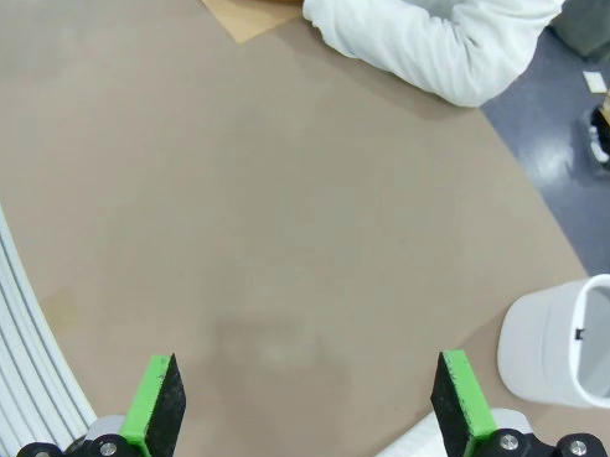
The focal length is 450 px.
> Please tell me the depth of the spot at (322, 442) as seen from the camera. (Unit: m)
Relative to the camera, the spot at (322, 442) sits at a depth of 0.433 m.
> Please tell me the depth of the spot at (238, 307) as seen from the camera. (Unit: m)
Relative to the camera, the spot at (238, 307) sits at a depth of 0.461 m.
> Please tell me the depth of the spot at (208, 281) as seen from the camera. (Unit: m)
Relative to the camera, the spot at (208, 281) sits at a depth of 0.464 m.
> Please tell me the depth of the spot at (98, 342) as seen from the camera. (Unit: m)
Relative to the camera, the spot at (98, 342) sits at a depth of 0.433 m.
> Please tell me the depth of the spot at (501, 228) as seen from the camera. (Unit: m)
Relative to the camera, the spot at (501, 228) sits at a depth of 0.523 m.
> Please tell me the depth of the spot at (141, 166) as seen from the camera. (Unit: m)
Relative to the camera, the spot at (141, 166) sits at a depth of 0.488 m.
